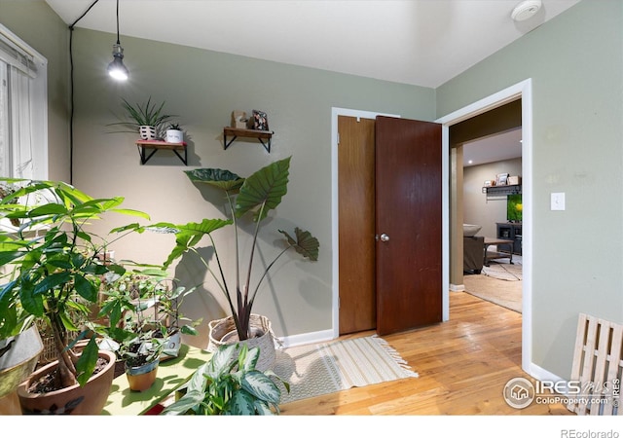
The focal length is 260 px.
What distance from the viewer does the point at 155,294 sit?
121 centimetres

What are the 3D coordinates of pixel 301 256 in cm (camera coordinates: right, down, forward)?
(-9, 33, 224)

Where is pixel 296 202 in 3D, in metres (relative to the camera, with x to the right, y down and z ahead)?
(-0.13, -0.14, 2.22)

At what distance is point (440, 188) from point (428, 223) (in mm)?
384

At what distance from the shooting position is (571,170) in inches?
62.4

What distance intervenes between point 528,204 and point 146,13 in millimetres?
2867

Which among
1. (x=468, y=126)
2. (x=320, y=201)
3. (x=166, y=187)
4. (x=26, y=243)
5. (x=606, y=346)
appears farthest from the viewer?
(x=468, y=126)

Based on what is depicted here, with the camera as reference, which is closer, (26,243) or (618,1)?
(26,243)

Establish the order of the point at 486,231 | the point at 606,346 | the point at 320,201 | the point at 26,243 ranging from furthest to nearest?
the point at 486,231, the point at 320,201, the point at 606,346, the point at 26,243

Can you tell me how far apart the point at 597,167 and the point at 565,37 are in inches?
33.5

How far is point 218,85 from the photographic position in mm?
2031

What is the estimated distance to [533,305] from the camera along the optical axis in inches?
70.9

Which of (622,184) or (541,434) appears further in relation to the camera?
(622,184)

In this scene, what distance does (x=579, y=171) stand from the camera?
5.09 feet

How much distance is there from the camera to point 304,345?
225 centimetres

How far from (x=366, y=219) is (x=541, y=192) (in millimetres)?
1273

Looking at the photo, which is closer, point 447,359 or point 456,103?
point 447,359

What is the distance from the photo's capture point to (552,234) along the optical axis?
169cm

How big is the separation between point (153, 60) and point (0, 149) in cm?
107

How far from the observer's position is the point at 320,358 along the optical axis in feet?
6.69

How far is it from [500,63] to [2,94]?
324 cm

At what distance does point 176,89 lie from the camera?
193cm

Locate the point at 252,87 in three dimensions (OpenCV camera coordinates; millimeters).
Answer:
(-485, -1086, 2104)
